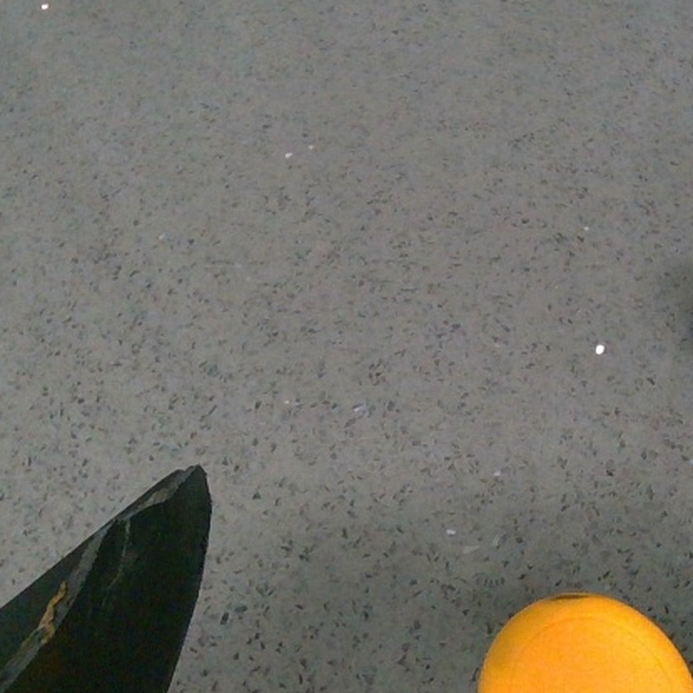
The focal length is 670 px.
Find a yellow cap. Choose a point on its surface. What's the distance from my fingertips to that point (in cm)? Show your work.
Where the fingertips would meet: at (470, 482), depth ≈ 10.2 cm
Yellow cap: at (581, 665), depth ≈ 11.4 cm
Ahead = object depth - fingertip depth = 11.4 - 10.2 = 1.2 cm
Right of the fingertips ≈ 2.0 cm
Down from the fingertips ≈ 3.4 cm
Straight-line distance = sqrt(ahead^2 + right^2 + down^2) = sqrt(1.2^2 + 2.0^2 + 3.4^2) = 4.1 cm
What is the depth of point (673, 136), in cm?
31.0
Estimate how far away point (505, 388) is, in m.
0.233
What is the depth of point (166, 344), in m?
0.252
